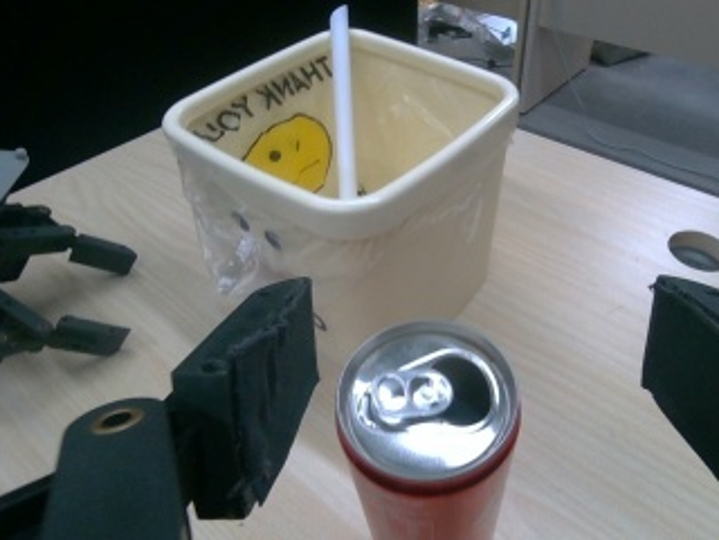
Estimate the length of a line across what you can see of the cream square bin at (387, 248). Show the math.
Real span ≈ 18.9 cm
Edge pixels: (203, 245), (513, 126)
Span in the image = √((513 - 203)² + (245 - 126)²) = 332 px
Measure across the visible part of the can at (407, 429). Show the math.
Real span ≈ 5.1 cm
Edge pixels: (338, 429), (517, 429)
Span in the image = 517 - 338 = 179 px
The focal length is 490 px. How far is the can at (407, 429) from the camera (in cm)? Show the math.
Depth = focal length × real span / span in the image = 490 × 5.1 / 179 = 14.0 cm
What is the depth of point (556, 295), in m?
0.367
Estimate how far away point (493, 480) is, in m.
0.140
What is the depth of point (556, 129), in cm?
179.8
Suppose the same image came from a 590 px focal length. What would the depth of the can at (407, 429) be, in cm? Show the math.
Depth = focal length × real span / span in the image = 590 × 5.1 / 179 = 16.8 cm
